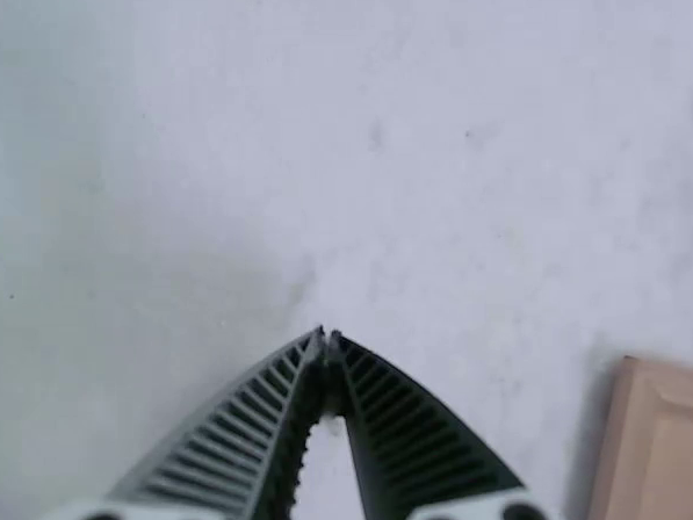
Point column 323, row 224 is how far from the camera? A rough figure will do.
15 cm
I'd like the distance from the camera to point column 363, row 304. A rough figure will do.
15 cm
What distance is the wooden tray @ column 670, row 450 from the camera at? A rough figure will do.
14 cm
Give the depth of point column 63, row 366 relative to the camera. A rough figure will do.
15 cm
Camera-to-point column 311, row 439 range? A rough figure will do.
15 cm
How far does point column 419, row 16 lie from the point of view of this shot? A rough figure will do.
15 cm
